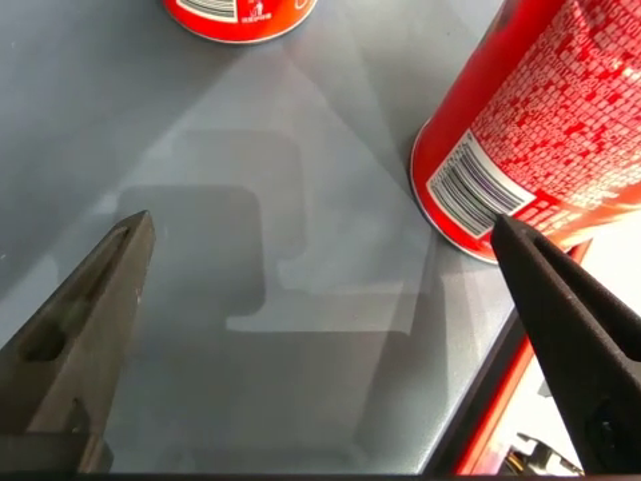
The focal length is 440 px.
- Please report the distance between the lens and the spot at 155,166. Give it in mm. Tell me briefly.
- The spot at 155,166 appears at a camera distance of 156 mm.
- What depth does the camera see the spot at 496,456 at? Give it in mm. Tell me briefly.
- The spot at 496,456 has a depth from the camera of 131 mm.
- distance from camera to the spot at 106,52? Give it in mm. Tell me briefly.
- In this image, the depth of the spot at 106,52 is roughly 171 mm.
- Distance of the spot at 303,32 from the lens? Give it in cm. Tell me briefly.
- In camera coordinates, the spot at 303,32 has a depth of 18.2 cm.
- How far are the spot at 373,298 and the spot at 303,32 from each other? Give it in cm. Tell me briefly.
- distance from the spot at 373,298 to the spot at 303,32 is roughly 11.4 cm
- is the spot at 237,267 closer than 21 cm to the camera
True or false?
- true
